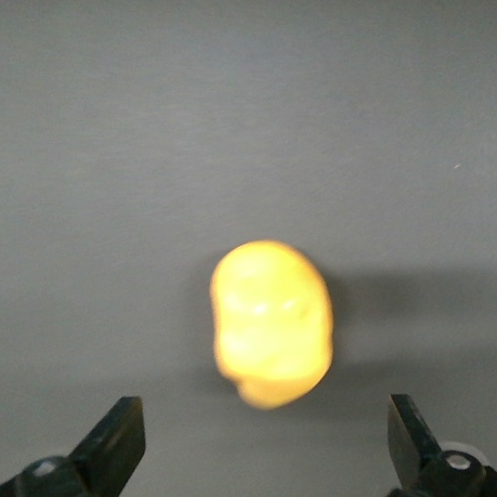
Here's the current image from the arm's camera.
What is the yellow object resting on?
It is resting on a plain grey surface.
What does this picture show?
A blurry, bright yellow rounded lump sits on a plain grey surface, with two dark gripper fingers at the bottom corners.
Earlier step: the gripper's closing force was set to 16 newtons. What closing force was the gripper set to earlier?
16 newtons
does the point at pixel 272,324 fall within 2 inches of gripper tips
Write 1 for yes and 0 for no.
0
